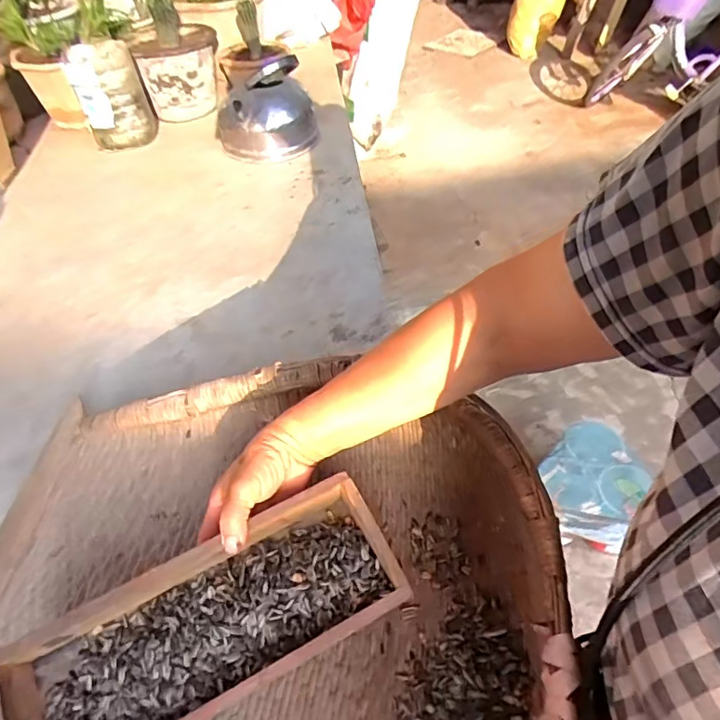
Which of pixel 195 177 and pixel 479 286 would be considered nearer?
pixel 479 286

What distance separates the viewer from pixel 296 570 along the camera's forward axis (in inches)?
17.49

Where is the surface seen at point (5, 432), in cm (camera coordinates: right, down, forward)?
(-45.4, 9.2, 66.9)

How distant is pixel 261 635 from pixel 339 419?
0.597 ft

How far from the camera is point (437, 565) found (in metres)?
0.523

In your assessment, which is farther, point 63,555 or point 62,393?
point 62,393

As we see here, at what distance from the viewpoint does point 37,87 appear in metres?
1.168

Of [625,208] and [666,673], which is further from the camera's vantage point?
[625,208]

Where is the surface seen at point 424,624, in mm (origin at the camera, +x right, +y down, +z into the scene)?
(61, 248, 490)

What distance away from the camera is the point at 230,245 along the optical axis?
0.947m

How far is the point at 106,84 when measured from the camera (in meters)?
1.068

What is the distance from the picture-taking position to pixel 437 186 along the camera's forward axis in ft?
8.151

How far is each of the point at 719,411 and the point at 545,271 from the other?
0.170 meters

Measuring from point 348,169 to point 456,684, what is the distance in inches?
38.09

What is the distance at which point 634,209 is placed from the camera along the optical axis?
0.779 ft

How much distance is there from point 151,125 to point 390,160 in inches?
60.69

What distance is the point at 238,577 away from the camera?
45.1 cm

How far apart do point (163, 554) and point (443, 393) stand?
34.6cm

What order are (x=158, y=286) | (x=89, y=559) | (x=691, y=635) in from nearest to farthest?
(x=691, y=635)
(x=89, y=559)
(x=158, y=286)

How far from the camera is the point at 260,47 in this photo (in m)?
1.361

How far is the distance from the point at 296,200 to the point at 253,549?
0.751 m

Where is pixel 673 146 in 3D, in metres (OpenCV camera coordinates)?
(0.130, -0.089, 0.218)

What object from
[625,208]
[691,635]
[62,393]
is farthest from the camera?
[62,393]
